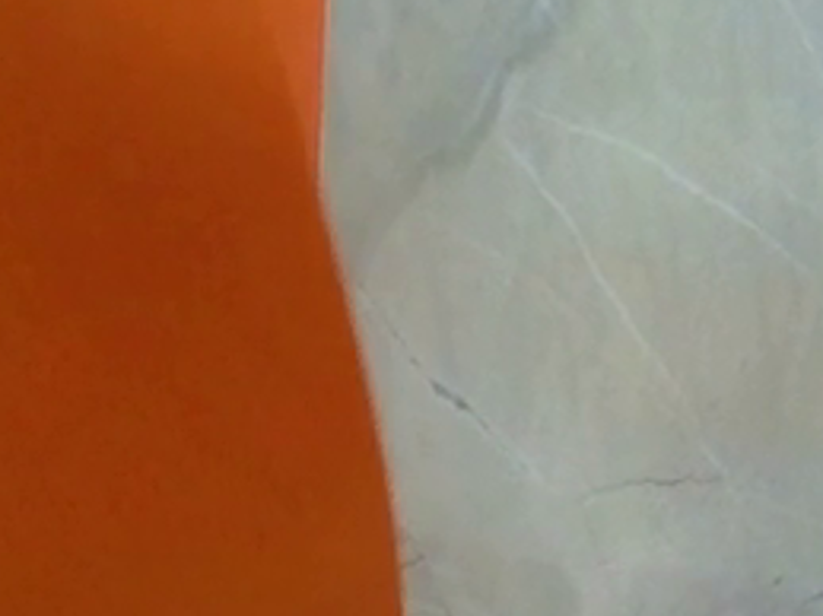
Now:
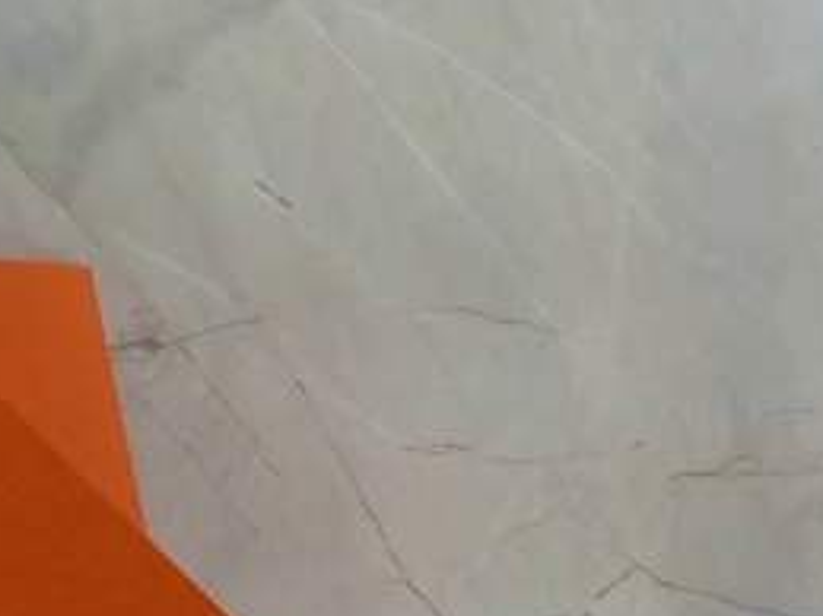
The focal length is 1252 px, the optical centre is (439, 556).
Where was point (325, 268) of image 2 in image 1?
[497, 474]
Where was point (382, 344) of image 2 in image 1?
[545, 548]
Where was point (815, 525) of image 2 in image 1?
out of view
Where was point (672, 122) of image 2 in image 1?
out of view
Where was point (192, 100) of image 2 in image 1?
[371, 298]
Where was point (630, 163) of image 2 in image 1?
out of view
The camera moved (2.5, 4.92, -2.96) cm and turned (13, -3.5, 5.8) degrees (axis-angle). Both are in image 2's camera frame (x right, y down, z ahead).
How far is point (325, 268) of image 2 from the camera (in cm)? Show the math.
Match in image 1: (497, 474)
Lens distortion: small
Without the rotation = (497, 474) rotated by (-13, 3.5, -5.8) degrees = (581, 750)
Parallax in y = 750 − 268 = 482 px
Pixels from centre = 750 − 556 = 194 px
Depth = (focal length × move down − pixels from centre × move ahead) ÷ parallax = (1252 × 4.92 − 194 × (-2.96)) ÷ 482 = (6159.84 − (-574.24)) ÷ 482 = 6734.08 ÷ 482 = 14.0 cm
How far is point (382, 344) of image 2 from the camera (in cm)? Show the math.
Match in image 1: (545, 548)
Lens distortion: small
Without the rotation = (545, 548) rotated by (-13, 3.5, -5.8) degrees = (640, 822)
Parallax in y = 822 − 344 = 478 px
Pixels from centre = 822 − 556 = 266 px
Depth = (focal length × move down − pixels from centre × move ahead) ÷ parallax = (1252 × 4.92 − 266 × (-2.96)) ÷ 478 = (6159.84 − (-787.36)) ÷ 478 = 6947.2 ÷ 478 = 14.5 cm
